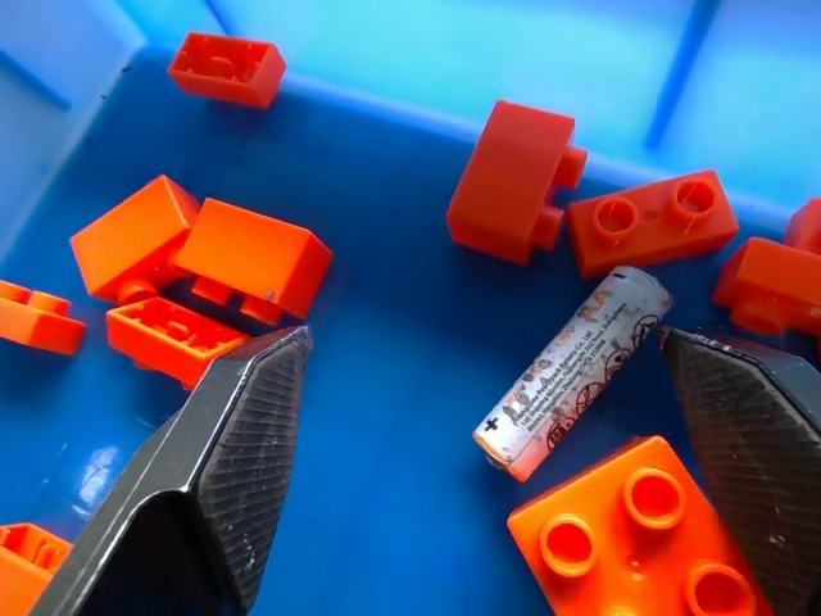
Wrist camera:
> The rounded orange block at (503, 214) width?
about 22 mm
